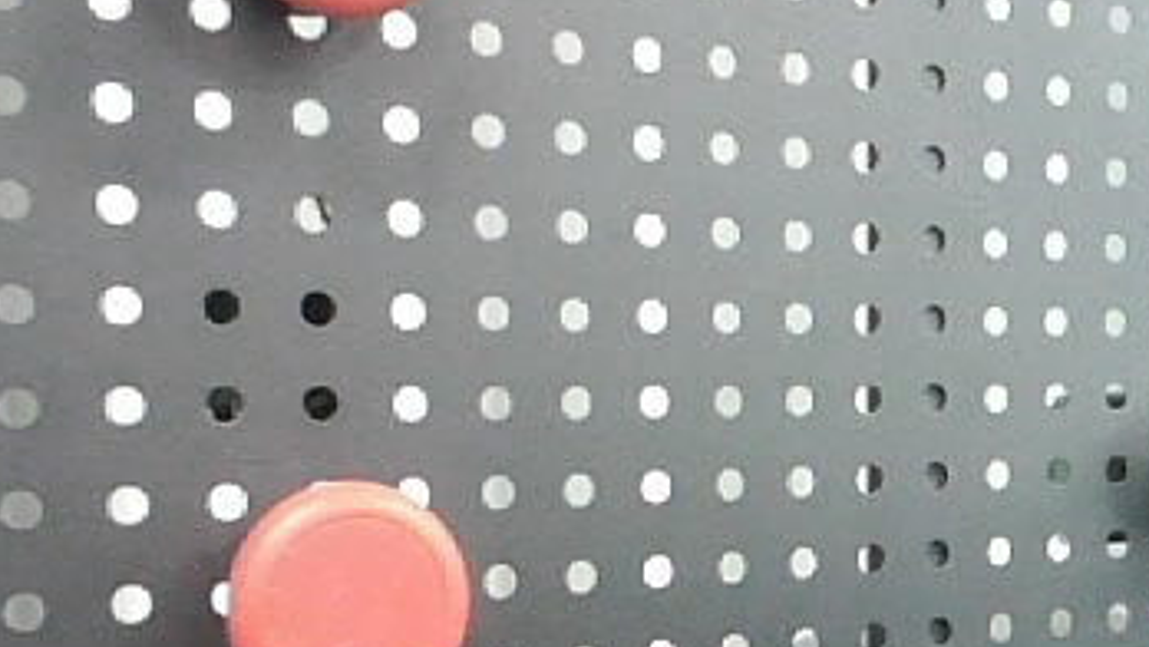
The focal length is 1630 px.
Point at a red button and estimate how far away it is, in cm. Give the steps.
Position in the image: (351, 585)
Opposite edges: (232, 604), (470, 604)
Size in the image = 470 − 232 = 238 px
Physical size ≈ 3.8 cm
Distance from the camera = focal length × physical size ÷ size in the image = 1630 × 3.8 ÷ 238 = 26.0 cm
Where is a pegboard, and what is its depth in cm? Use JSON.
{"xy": [777, 249], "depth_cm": 31.6}
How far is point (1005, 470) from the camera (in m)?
0.345
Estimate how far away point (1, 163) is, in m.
0.254
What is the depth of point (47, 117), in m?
0.257
